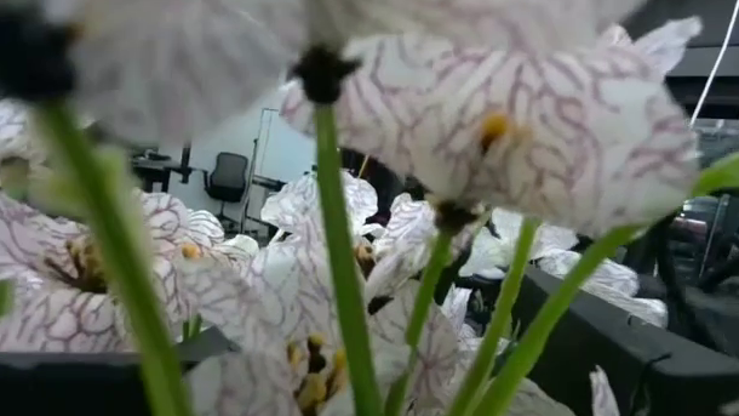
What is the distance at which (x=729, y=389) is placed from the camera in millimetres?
45

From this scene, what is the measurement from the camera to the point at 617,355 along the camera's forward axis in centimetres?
6.1

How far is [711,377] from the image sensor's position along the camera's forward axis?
0.163ft

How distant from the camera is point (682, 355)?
0.060 m

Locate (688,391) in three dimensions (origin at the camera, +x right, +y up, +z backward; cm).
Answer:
(4.1, -2.3, -4.8)

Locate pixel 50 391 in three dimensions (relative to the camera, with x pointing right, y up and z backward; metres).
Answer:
(-0.029, -0.016, -0.035)

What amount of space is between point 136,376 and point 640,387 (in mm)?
65

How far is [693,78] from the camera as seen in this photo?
98.14 inches

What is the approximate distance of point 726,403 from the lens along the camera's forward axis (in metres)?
0.044

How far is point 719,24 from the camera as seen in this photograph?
2.467 metres

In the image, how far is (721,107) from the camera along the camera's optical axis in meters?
2.427

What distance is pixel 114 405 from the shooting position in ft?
0.117

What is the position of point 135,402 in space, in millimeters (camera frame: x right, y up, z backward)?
(-21, -18, -36)
